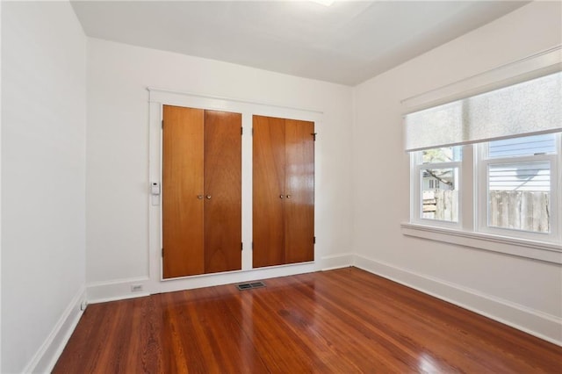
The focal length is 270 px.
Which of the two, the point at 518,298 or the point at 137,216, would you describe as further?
the point at 137,216

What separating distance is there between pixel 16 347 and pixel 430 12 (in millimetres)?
3595

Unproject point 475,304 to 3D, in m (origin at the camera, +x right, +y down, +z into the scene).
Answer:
(1.83, 1.10, 2.51)

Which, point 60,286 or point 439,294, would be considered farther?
point 439,294

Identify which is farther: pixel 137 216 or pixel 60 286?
pixel 137 216

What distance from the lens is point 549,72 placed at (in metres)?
2.03

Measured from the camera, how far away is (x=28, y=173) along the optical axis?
4.83ft

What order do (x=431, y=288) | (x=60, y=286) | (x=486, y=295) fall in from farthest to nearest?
(x=431, y=288) → (x=486, y=295) → (x=60, y=286)

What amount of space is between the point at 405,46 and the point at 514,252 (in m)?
2.24

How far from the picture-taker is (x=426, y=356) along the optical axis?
1.85m

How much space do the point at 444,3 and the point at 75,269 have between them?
3844mm

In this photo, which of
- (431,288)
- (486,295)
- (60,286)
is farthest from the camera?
(431,288)

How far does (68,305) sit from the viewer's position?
2127 millimetres

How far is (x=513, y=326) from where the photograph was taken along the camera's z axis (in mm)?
2232

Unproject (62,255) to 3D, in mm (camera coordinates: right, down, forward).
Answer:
(-1656, 523, 2023)

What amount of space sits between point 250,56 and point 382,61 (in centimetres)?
159

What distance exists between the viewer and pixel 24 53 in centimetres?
144

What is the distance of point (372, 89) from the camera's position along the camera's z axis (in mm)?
3742

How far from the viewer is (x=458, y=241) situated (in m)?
2.66

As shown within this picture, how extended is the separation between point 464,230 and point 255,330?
220 cm

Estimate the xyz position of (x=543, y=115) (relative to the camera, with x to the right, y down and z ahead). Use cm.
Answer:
(203, -55, 206)

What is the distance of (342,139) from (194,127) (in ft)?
7.05

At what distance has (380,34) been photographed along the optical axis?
8.63 feet
